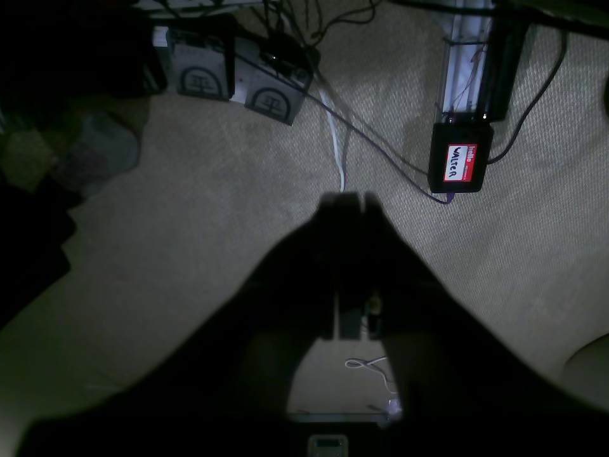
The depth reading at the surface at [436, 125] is 23.9 inches.
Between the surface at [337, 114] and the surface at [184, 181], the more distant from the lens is the surface at [184, 181].
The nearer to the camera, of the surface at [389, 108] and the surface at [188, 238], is the surface at [389, 108].
